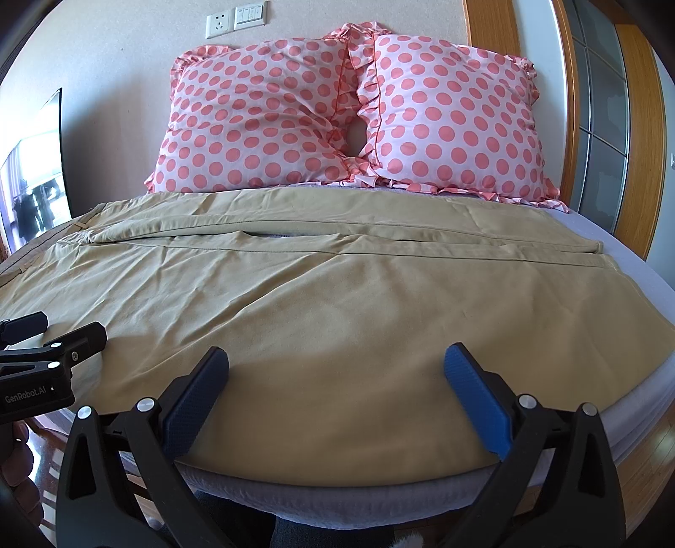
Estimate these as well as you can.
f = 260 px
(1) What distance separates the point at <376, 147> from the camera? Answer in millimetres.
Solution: ~439 mm
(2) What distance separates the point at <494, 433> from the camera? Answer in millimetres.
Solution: ~58 mm
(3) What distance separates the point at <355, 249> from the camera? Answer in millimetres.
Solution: ~205 mm
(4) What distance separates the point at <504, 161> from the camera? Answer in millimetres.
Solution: ~357 mm
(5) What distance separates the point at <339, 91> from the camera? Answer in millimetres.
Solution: ~457 mm
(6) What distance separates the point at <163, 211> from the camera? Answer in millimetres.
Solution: ~323 mm
